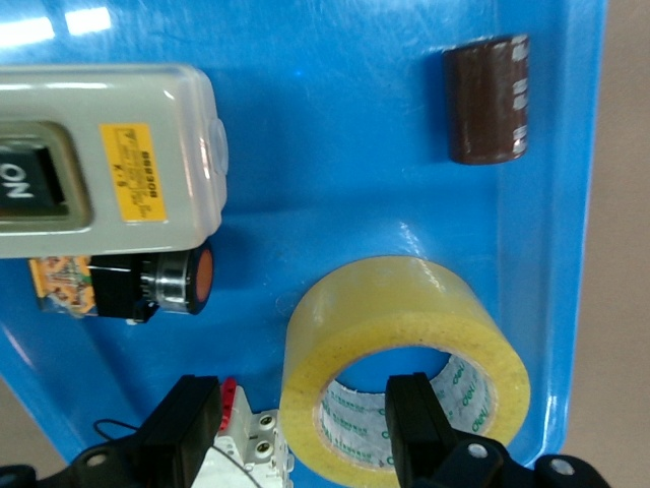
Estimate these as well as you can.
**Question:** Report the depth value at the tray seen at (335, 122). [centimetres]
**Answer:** 16.4 cm

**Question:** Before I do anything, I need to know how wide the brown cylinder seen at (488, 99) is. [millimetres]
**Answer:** 28 mm

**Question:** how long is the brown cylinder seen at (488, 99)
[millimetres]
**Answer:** 43 mm

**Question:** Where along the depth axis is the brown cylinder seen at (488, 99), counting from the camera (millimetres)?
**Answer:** 140 mm

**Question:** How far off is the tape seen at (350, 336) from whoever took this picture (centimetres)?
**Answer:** 15.7 cm

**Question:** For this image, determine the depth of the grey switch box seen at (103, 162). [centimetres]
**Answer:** 11.9 cm

